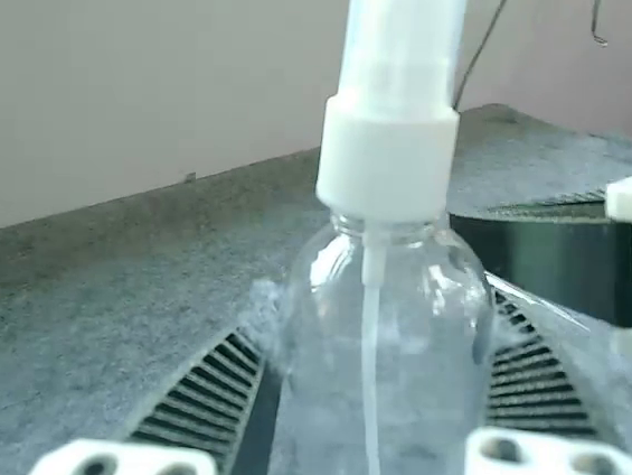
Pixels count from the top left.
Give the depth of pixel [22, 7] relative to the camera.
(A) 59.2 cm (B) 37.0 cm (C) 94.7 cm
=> B
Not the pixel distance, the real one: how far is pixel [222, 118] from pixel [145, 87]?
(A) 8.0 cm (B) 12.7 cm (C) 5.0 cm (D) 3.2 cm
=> A
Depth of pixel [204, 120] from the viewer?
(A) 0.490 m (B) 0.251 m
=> A
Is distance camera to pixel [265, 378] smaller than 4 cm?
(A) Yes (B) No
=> B
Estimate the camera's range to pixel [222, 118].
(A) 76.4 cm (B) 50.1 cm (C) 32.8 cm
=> B
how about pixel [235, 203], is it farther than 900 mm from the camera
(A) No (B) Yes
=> A
